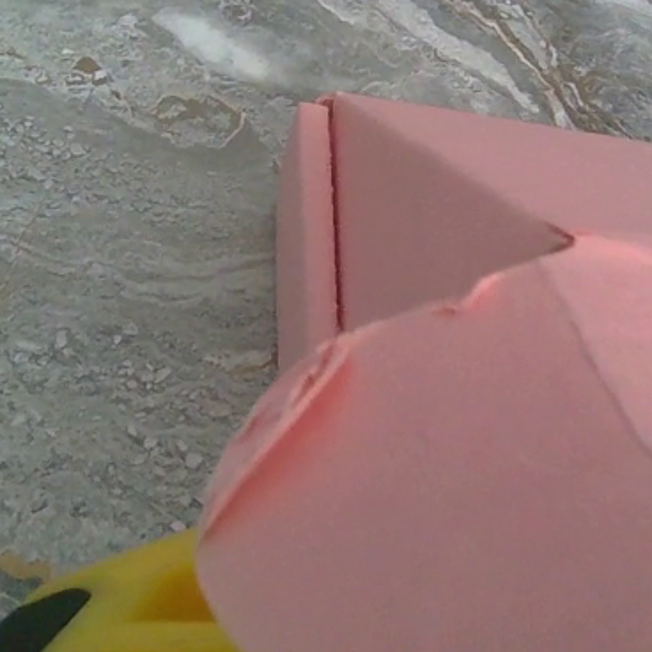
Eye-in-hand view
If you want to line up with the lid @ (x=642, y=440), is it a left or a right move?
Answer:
right
